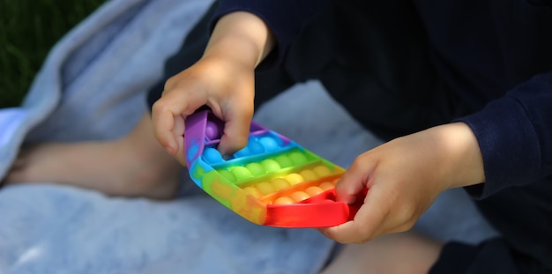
Q1. Which one is farther, camera-wise: the surface at (x=350, y=44) or the pop it toy at (x=265, y=176)?
A1. The surface at (x=350, y=44) is farther.

Q2. Give the depth of the surface at (x=8, y=122) relative to the camera.
A2. 981 mm, roughly.

Q3. quick check: the surface at (x=364, y=41) or the surface at (x=178, y=89) closer to cam?
A3. The surface at (x=178, y=89) is closer.

